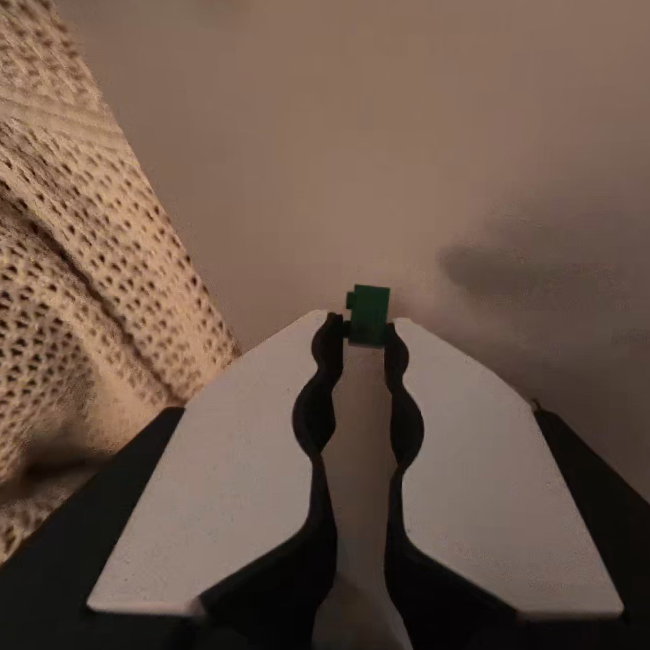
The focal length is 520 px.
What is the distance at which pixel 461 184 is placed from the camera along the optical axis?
0.450ft

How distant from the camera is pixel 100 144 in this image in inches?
11.11

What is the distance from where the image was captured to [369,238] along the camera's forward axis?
168 millimetres

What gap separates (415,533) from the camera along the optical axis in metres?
0.069

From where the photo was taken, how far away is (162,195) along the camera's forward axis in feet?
0.816

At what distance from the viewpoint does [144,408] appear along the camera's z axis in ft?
1.063

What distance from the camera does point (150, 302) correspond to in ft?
0.980

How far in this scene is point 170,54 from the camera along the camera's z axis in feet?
0.678

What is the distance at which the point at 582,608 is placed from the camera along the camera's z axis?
0.059 meters
